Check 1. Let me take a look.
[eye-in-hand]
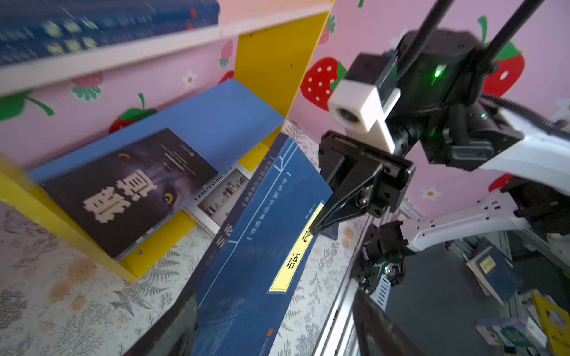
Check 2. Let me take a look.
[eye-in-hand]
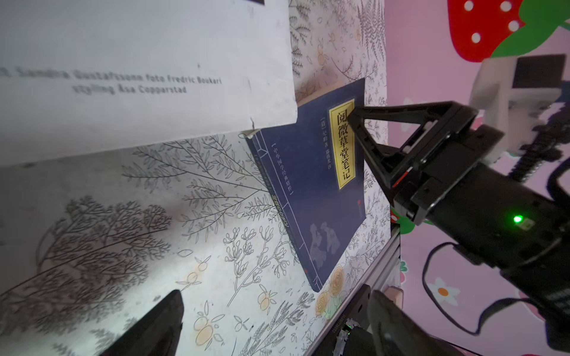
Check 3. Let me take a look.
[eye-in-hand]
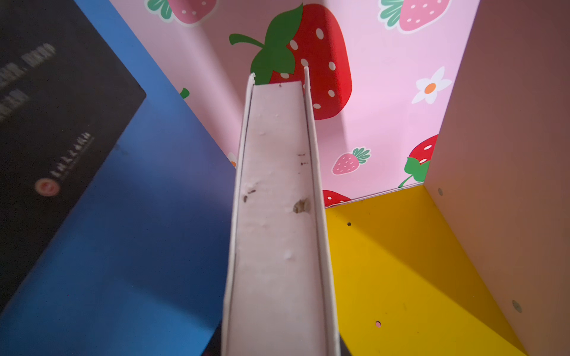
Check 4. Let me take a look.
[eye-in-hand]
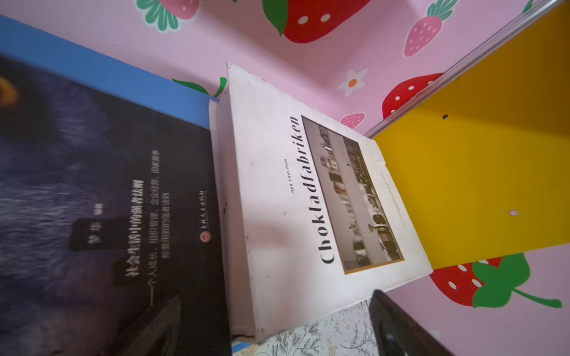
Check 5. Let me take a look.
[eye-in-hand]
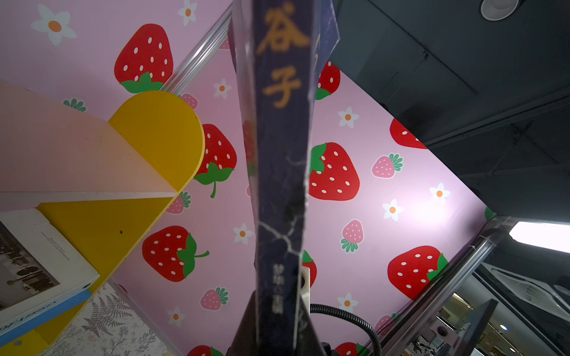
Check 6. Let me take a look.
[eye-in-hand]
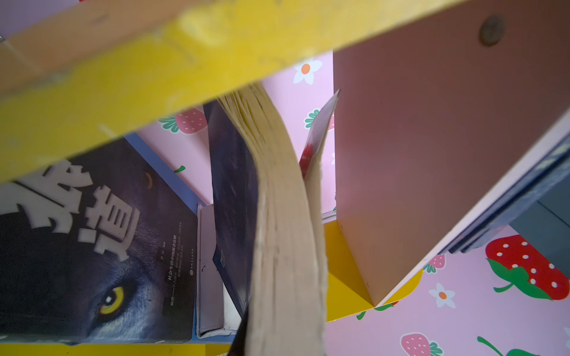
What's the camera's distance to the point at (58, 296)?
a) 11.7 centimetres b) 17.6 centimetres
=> a
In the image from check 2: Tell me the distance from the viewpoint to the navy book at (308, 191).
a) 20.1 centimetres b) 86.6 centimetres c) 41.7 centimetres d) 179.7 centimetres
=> a
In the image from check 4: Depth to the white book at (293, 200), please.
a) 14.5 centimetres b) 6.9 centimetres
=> a
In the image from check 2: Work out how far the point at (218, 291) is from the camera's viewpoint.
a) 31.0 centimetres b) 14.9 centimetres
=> b
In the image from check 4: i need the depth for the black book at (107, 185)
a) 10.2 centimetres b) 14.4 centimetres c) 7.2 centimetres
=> a
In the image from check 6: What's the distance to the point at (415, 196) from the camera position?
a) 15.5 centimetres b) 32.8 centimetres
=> a
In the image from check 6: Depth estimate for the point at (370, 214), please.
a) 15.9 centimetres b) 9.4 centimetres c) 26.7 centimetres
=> c
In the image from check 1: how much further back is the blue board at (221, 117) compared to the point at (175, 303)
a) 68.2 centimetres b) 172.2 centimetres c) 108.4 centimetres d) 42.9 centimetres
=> d
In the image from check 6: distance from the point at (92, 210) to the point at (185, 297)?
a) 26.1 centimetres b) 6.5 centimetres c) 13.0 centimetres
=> c
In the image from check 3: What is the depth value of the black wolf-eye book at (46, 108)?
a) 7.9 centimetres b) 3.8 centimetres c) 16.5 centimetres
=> a
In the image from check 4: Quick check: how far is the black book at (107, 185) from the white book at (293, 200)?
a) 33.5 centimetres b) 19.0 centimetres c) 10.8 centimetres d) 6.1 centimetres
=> c
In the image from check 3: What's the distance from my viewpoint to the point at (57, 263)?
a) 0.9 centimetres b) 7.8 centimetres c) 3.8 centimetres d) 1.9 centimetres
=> b
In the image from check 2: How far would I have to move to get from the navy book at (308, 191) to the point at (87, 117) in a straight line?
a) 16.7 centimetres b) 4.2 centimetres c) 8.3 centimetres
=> a
